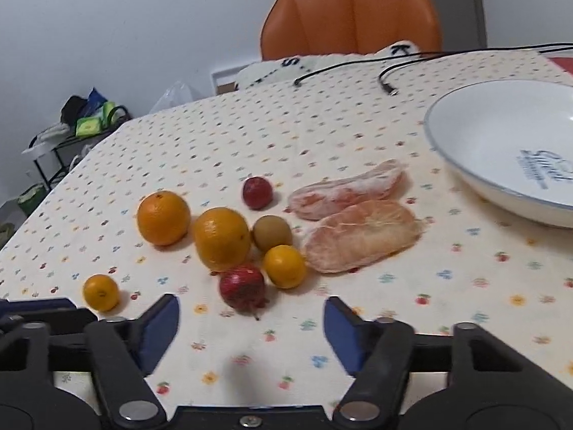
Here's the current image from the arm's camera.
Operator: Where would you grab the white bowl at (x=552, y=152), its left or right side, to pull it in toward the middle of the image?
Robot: left
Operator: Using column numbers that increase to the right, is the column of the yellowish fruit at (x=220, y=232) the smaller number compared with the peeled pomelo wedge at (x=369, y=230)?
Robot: yes
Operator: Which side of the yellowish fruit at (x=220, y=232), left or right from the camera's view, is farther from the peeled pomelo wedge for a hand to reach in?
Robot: left
